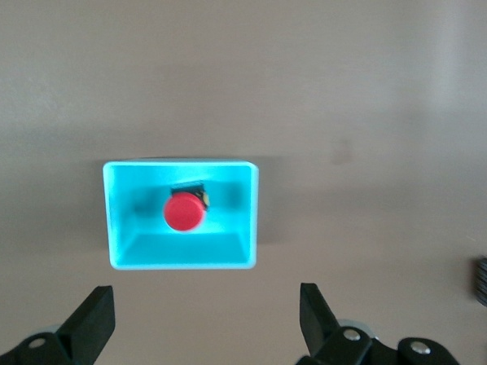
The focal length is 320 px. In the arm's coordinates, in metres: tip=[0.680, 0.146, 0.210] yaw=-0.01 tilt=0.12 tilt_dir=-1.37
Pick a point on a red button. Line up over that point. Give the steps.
Red button: pixel (183, 212)
Going straight down, the gripper lands at: (215, 189)
Error right in the picture ≈ -0.029 m
Error up in the picture ≈ 0.000 m
Picture right, in the arm's axes = (cos(yaw), sin(yaw)) = (cos(-0.01), sin(-0.01)) = (1.000, -0.010)
Picture up, in the arm's axes = (-sin(yaw), cos(yaw)) = (0.010, 1.000)
Move = error right × picture right + error up × picture up = -0.029 × (1.000, -0.010) + 0.000 × (0.010, 1.000) = (-0.029, 0.000) m
New position = tip + move = (0.680, 0.146) + (-0.029, 0.000) = (0.651, 0.146) m
Distance to move = √((-0.029)² + 0.000²) = 0.029 m
Lined up before the move (within 0.02 m)? 0.029 ≥ 0.02, so no
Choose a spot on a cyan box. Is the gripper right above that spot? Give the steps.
Cyan box: pixel (143, 243)
Going straight down, the gripper lands at: (215, 189)
Error right in the picture ≈ -0.083 m
Error up in the picture ≈ -0.054 m
Picture right, in the arm's axes = (cos(yaw), sin(yaw)) = (cos(-0.01), sin(-0.01)) = (1.000, -0.010)
Picture up, in the arm's axes = (-sin(yaw), cos(yaw)) = (0.010, 1.000)
Move = error right × picture right + error up × picture up = -0.083 × (1.000, -0.010) + (-0.054) × (0.010, 1.000) = (-0.084, -0.053) m
New position = tip + move = (0.680, 0.146) + (-0.084, -0.053) = (0.596, 0.093) m
Distance to move = √((-0.084)² + (-0.053)²) = 0.099 m
Lined up (within 0.02 m)? 0.099 ≥ 0.02, so no
